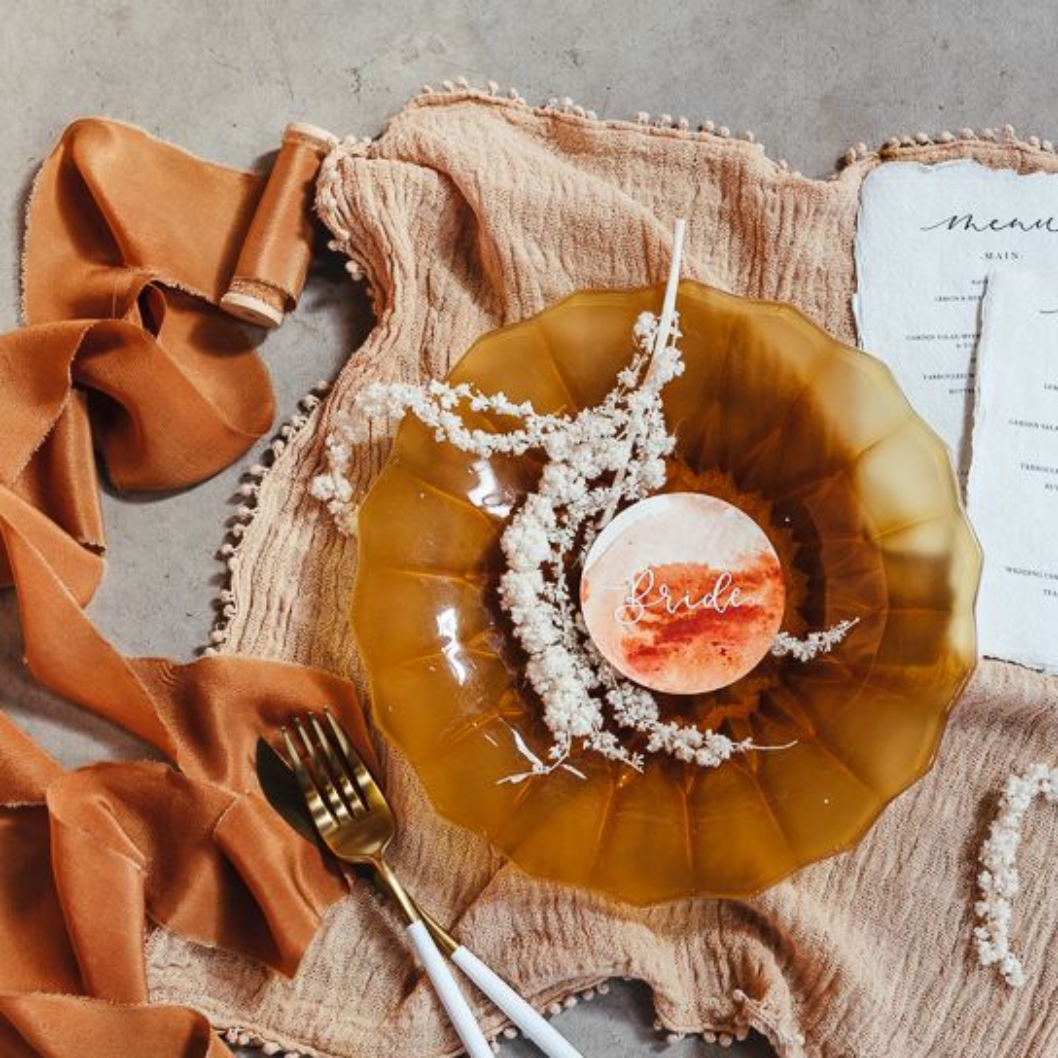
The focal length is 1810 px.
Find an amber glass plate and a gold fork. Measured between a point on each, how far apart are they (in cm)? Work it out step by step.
Amber glass plate: at (825, 539), depth ≈ 62.8 cm
Gold fork: at (366, 845), depth ≈ 65.5 cm
Offset across the image ≈ 19.5 cm
Depth offset = 65.5 − 62.8 = 2.7 cm
Distance = √(offset across the image² + depth offset²) = √(19.5² + 2.7²) = 19.7 cm
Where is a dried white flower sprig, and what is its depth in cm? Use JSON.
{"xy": [568, 529], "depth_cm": 62.9}
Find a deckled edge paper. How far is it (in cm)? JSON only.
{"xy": [957, 257], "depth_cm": 68.4}
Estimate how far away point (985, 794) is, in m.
0.68
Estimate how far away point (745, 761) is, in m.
0.62
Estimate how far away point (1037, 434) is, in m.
0.68
